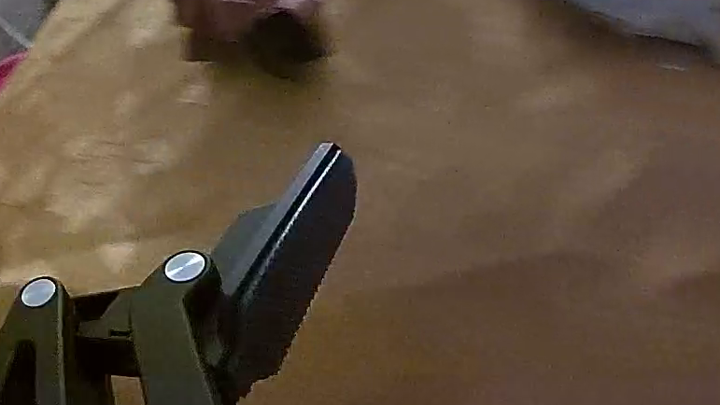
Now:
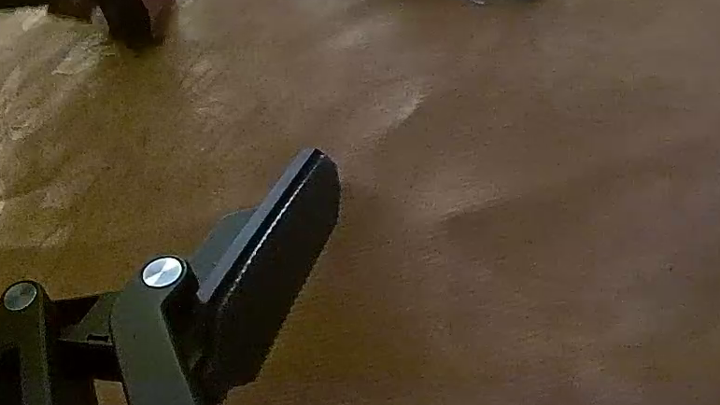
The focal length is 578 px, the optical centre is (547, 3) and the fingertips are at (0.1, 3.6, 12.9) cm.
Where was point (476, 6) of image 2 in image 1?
[670, 71]
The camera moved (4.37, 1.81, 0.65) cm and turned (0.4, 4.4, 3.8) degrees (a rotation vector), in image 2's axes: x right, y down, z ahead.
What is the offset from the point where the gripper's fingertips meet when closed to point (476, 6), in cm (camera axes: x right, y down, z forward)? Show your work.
In image 1: (670, 71)
Lens distortion: small
Corrected for the turn = (670, 71) rotated by (-0.4, -4.4, -3.8) degrees = (629, 67)
Shift in x = 629 − 476 = 153 px
Pixels from centre = 629 − 547 = 82 px
Depth = (focal length × move right − pixels from centre × move ahead) / shift = (578 × 4.37 − 82 × 0.65) / 153 = (2525.86 − 53.3) / 153 = 2472.56 / 153 = 16.2 cm
Right of the camera = (x − centre x) × depth / focal length = (476 − 547) × 16.2 / 578 = -2.0 cm
Down from the camera = (y − centre y) × depth / focal length = (6 − 3) × 16.2 / 578 = 0.1 cm
From the fingertips = (right, down, depth) − fingertips = (-2.0, 0.1, 16.2) − (0.1, 3.6, 12.9) = (-2.1, -3.5, 3.3) cm
Would the fingertips close on that exact spot? no
